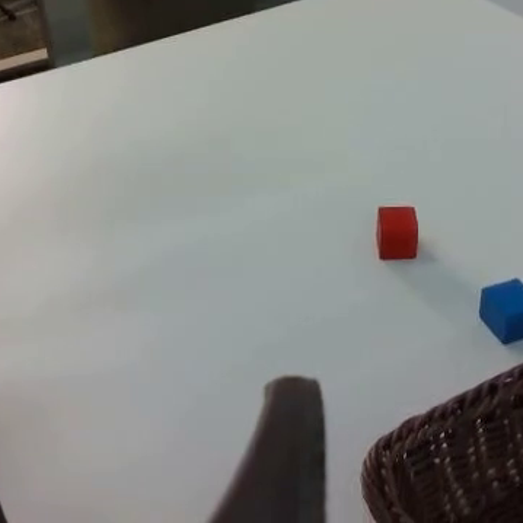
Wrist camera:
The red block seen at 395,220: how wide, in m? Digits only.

0.03

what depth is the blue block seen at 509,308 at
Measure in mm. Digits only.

594

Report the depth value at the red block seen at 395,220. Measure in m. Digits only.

0.67

